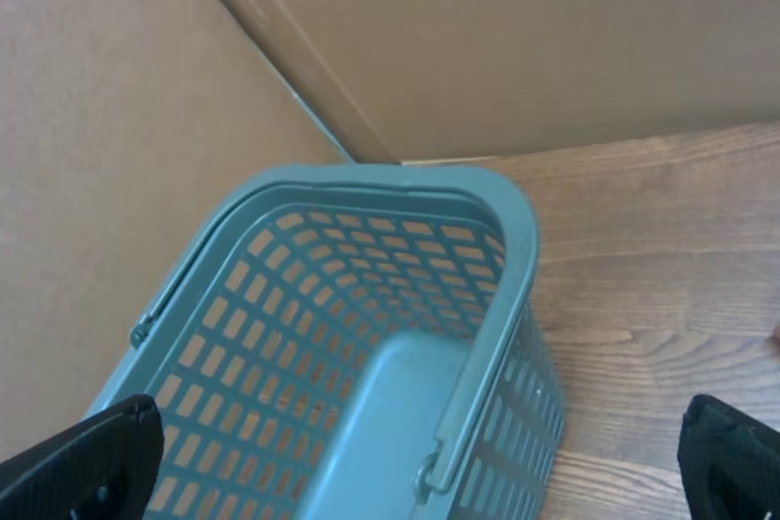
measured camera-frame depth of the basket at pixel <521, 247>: 0.253 m.
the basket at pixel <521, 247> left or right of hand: Right.
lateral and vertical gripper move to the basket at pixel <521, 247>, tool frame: 0.058 m right; 0.039 m down.
